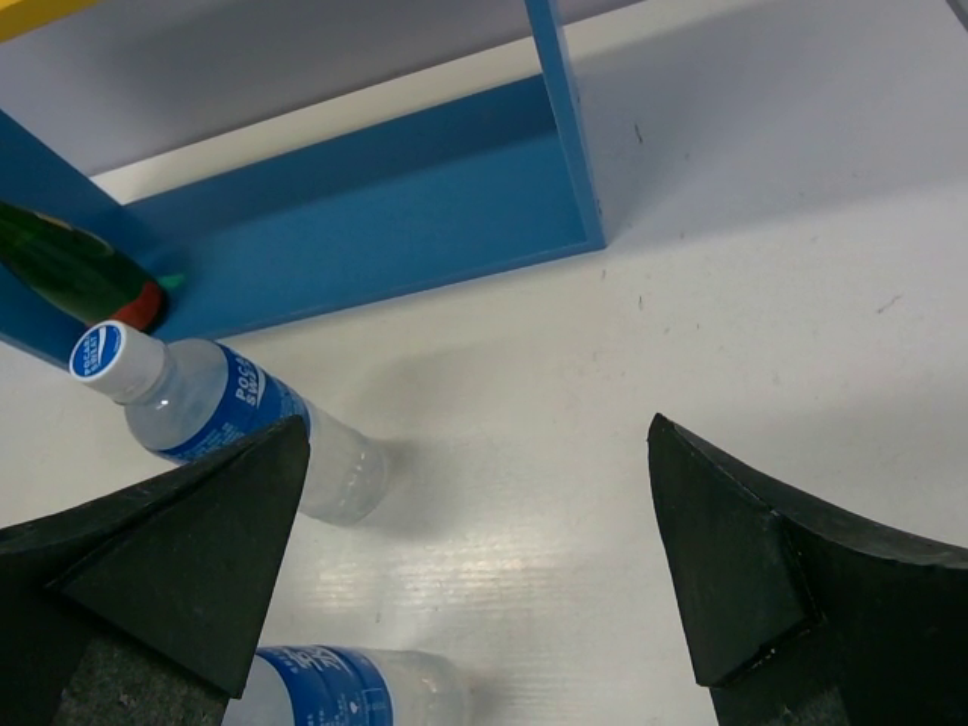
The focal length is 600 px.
| the plastic bottle at (x=192, y=397) forward distance from tips along the gripper's pointing direction | 7.5 cm |
| fingertip-to-plastic bottle at (x=192, y=397) lateral offset | Left by 13.2 cm |
